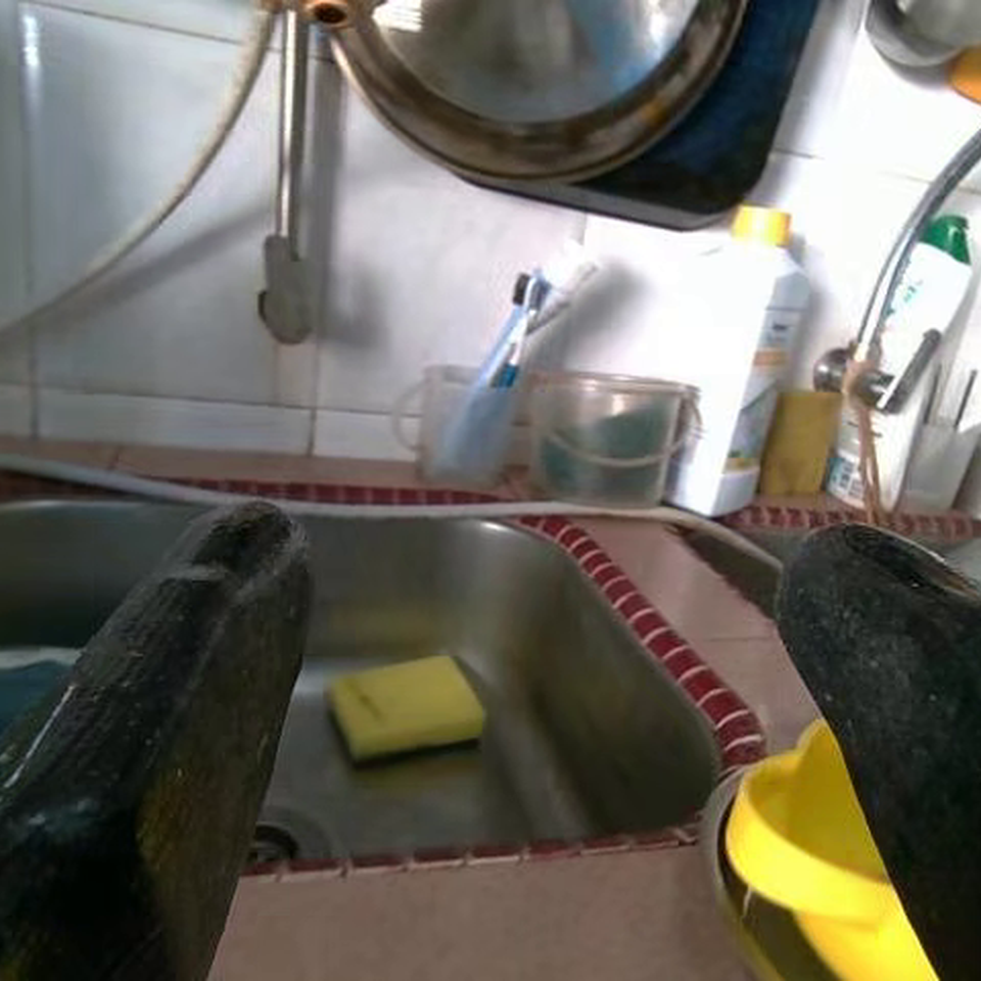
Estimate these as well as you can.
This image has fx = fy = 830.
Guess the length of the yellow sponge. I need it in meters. 0.095
